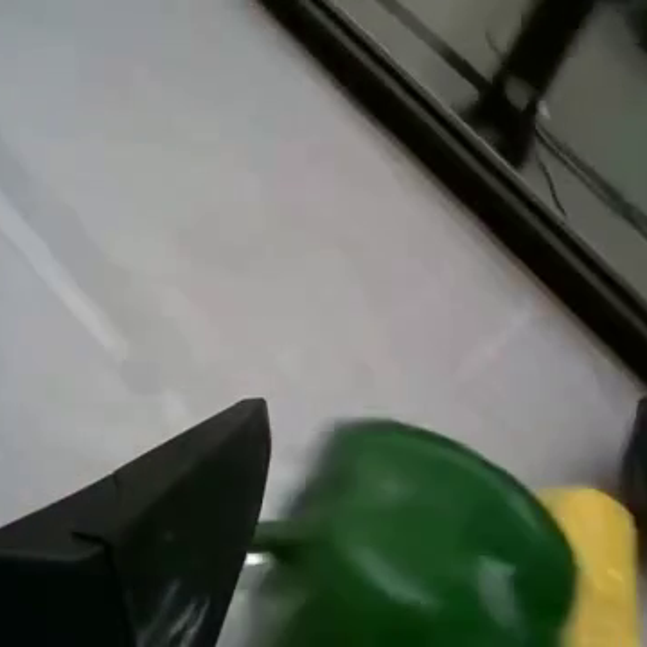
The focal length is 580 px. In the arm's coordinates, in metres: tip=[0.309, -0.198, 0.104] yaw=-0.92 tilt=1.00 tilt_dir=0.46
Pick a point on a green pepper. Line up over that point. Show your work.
Green pepper: at (428, 529)
Where the gripper would land: (394, 494)
Offset right in the image ≈ 0.009 m
Offset up in the image ≈ -0.008 m
Image right, in the arm's axes = (cos(yaw), sin(yaw)) = (cos(-0.92), sin(-0.92)) = (0.606, -0.796)
Image up, in the arm's axes = (-sin(yaw), cos(yaw)) = (0.796, 0.606)
Move = offset right · image right + offset up · image up = 0.009 · (0.606, -0.796) + (-0.008) · (0.796, 0.606) = (-0.001, -0.012) m
New position = tip + move = (0.309, -0.198) + (-0.001, -0.012) = (0.308, -0.210) m
Length of the move = √((-0.001)² + (-0.012)²) = 0.012 m
Lined up already (within 0.02 m)? 0.012 < 0.02, so yes
